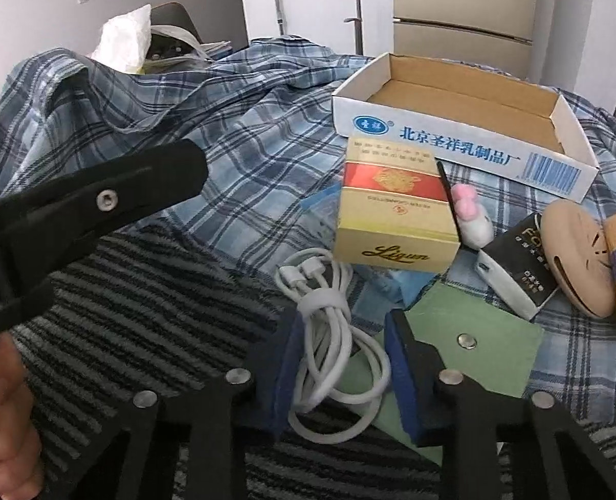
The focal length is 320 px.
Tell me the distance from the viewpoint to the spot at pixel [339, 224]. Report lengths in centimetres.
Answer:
approximately 13.8 centimetres
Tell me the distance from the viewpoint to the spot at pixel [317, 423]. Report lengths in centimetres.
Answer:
approximately 10.9 centimetres
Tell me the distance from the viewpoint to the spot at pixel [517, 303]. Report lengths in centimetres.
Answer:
approximately 14.2 centimetres
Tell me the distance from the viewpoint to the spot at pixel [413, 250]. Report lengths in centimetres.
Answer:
approximately 13.6 centimetres
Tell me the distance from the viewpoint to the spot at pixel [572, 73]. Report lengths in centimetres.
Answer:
approximately 79.0 centimetres
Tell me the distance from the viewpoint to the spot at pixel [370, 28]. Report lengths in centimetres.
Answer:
approximately 132.1 centimetres
